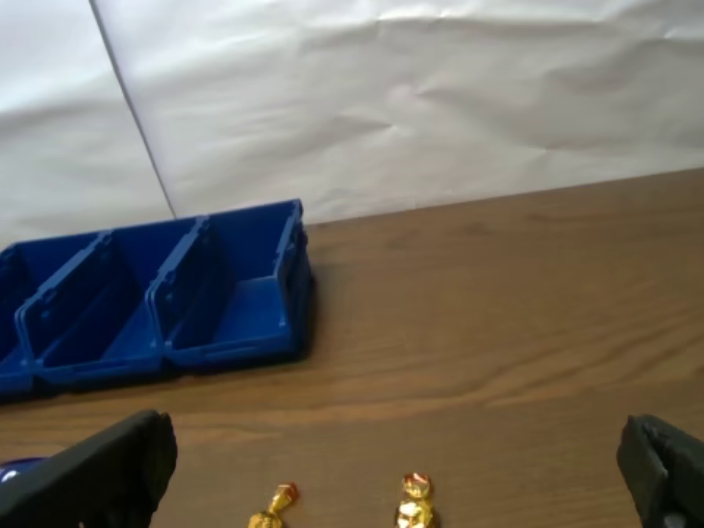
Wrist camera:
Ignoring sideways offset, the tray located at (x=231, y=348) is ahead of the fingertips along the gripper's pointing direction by 217 mm.
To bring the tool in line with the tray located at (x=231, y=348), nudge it left.
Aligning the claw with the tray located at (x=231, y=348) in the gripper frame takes 135 mm to the left and 153 mm down.
